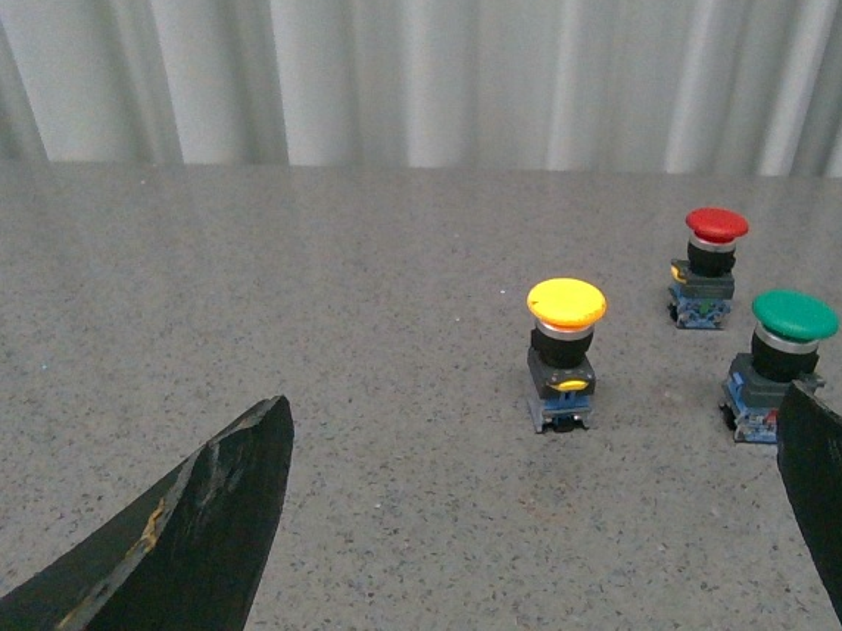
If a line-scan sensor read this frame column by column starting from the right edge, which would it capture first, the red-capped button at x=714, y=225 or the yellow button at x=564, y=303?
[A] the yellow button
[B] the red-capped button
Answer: [B]
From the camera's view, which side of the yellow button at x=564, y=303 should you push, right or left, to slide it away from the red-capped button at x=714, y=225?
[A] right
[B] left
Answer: [A]
